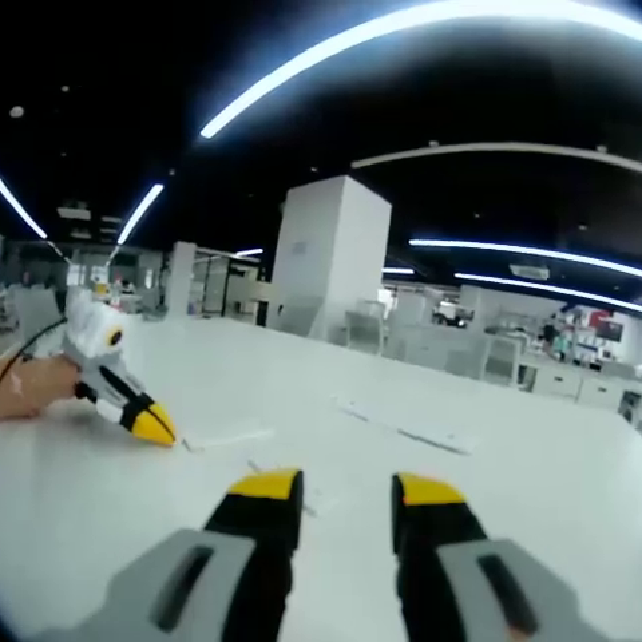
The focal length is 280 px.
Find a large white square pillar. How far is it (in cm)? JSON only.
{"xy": [335, 228], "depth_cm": 270.6}
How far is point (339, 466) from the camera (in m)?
0.30
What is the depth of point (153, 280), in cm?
486.3
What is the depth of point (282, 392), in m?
0.52
